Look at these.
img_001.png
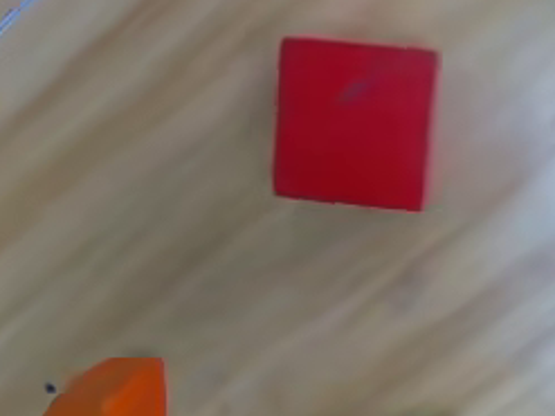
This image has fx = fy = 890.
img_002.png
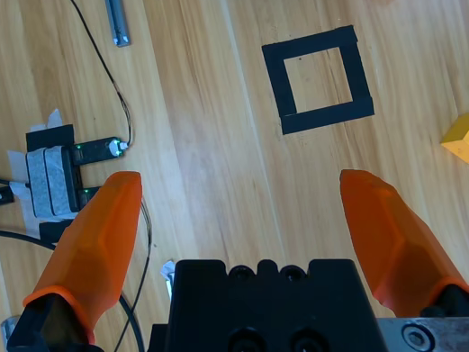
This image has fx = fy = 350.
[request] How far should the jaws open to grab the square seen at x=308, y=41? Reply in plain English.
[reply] The square seen at x=308, y=41 is roughly 0.101 m across.
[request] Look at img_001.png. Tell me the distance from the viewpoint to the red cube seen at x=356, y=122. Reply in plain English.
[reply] The distance from the camera to the red cube seen at x=356, y=122 is 0.222 m.
